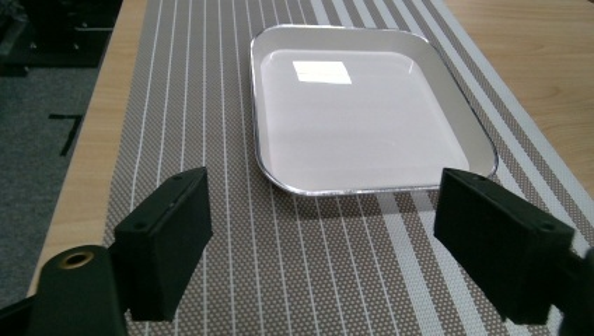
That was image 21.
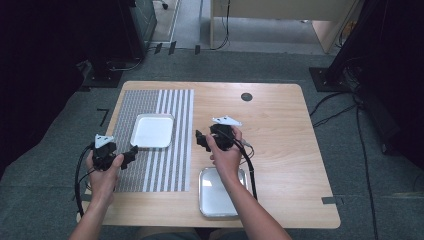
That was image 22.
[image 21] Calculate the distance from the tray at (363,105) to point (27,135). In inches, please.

It's about 43.4 in.

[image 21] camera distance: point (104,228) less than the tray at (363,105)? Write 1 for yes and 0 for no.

1

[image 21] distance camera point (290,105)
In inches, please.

Approximately 8.6 in.

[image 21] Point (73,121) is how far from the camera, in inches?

It's roughly 37.6 in from the lens.

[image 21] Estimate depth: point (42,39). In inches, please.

Its depth is about 43.4 in.

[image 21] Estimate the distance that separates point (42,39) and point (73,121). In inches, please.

Close to 16.4 in.

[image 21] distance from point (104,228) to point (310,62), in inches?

Close to 7.3 in.

